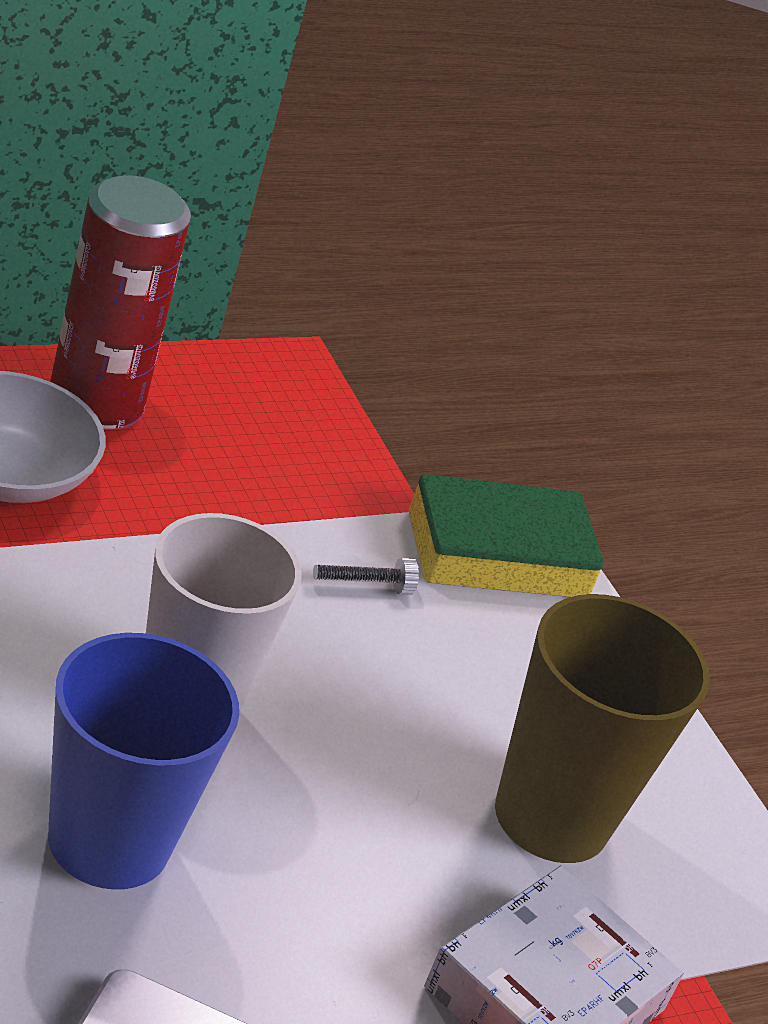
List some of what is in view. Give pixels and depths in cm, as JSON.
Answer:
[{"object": "cup", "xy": [224, 578], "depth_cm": 105.1}]

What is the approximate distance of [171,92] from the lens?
4.461 feet

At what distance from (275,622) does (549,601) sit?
0.24 metres

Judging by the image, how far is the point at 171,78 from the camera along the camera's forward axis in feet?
4.44

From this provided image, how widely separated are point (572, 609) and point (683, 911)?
152 millimetres

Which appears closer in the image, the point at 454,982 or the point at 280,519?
the point at 454,982

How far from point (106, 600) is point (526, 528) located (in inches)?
9.18

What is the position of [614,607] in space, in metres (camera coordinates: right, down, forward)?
(0.107, 0.044, 1.040)

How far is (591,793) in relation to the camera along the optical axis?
1.01m

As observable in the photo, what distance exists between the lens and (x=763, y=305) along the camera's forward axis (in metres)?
2.92

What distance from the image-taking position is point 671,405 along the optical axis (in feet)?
8.78

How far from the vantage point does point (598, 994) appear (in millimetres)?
959

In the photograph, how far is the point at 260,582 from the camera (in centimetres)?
104.4

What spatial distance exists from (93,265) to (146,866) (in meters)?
0.34

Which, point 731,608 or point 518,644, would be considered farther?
point 731,608

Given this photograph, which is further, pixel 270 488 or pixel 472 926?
pixel 270 488

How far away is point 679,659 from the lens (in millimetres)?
1034

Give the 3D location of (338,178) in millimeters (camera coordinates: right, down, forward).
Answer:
(-58, -428, 2885)
